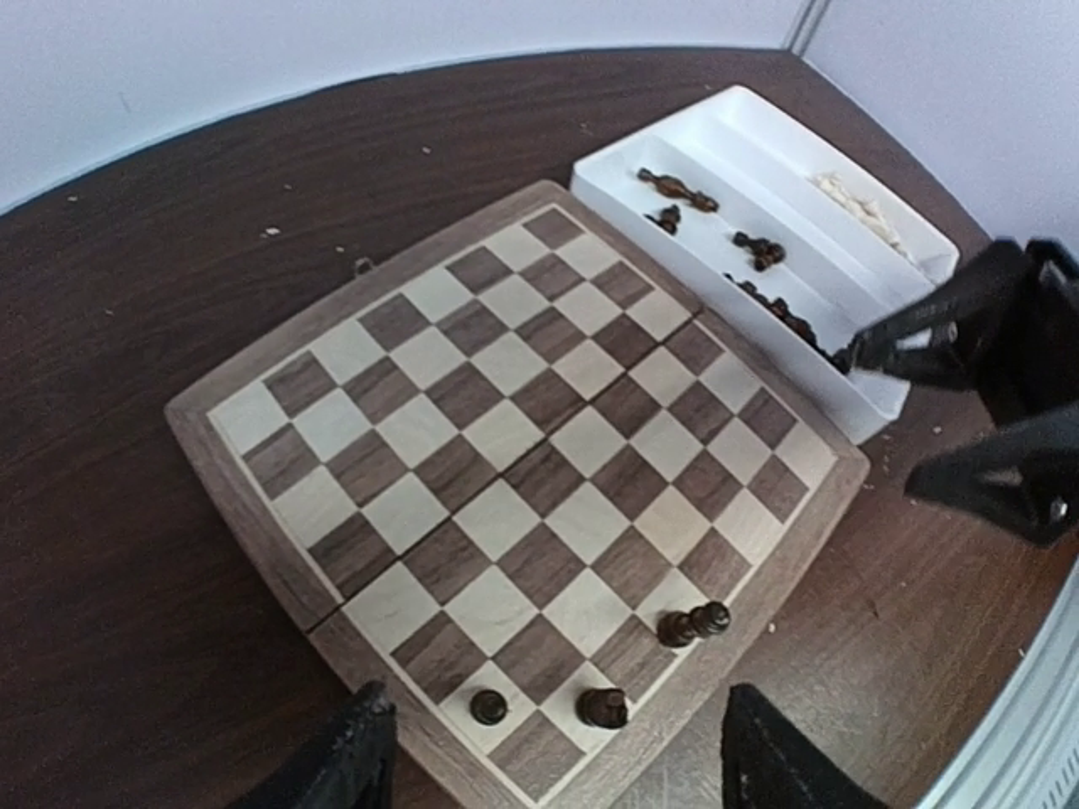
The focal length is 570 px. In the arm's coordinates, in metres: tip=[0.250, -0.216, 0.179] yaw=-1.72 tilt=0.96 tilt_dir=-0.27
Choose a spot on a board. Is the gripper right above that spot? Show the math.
Board: at (499, 455)
Spot straight below the gripper: (501, 716)
Gap right in the image ~ -0.006 m
Gap up in the image ~ 0.120 m
Image right, in the arm's axes = (cos(yaw), sin(yaw)) = (cos(-1.72), sin(-1.72)) = (-0.149, -0.989)
Image up, in the arm's axes = (-sin(yaw), cos(yaw)) = (0.989, -0.149)
Move = gap right * image right + gap up * image up = -0.006 * (-0.149, -0.989) + 0.120 * (0.989, -0.149) = (0.120, -0.012) m
Goal = tip + move = (0.250, -0.216) + (0.120, -0.012) = (0.370, -0.228) m
Length of the move = sqrt(0.120**2 + (-0.012)**2) = 0.121 m
Lined up (within 0.02 m)? 0.121 >= 0.02, so no
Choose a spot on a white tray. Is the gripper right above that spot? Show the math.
White tray: at (830, 278)
Spot straight below the gripper: (501, 716)
Gap right in the image ~ 0.231 m
Gap up in the image ~ 0.289 m
Image right, in the arm's axes = (cos(yaw), sin(yaw)) = (cos(-1.72), sin(-1.72)) = (-0.149, -0.989)
Image up, in the arm's axes = (-sin(yaw), cos(yaw)) = (0.989, -0.149)
Move = gap right * image right + gap up * image up = 0.231 * (-0.149, -0.989) + 0.289 * (0.989, -0.149) = (0.251, -0.272) m
Goal = tip + move = (0.250, -0.216) + (0.251, -0.272) = (0.501, -0.488) m
Length of the move = sqrt(0.251**2 + (-0.272)**2) = 0.370 m
Lined up (within 0.02 m)? 0.370 >= 0.02, so no
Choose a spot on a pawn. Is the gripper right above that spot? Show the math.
Pawn: at (601, 707)
Spot straight below the gripper: (501, 716)
Gap right in the image ~ 0.036 m
Gap up in the image ~ 0.004 m
Image right, in the arm's axes = (cos(yaw), sin(yaw)) = (cos(-1.72), sin(-1.72)) = (-0.149, -0.989)
Image up, in the arm's axes = (-sin(yaw), cos(yaw)) = (0.989, -0.149)
Move = gap right * image right + gap up * image up = 0.036 * (-0.149, -0.989) + 0.004 * (0.989, -0.149) = (-0.001, -0.036) m
Goal = tip + move = (0.250, -0.216) + (-0.001, -0.036) = (0.249, -0.252) m
Length of the move = sqrt((-0.001)**2 + (-0.036)**2) = 0.036 m
Lined up (within 0.02 m)? 0.036 >= 0.02, so no
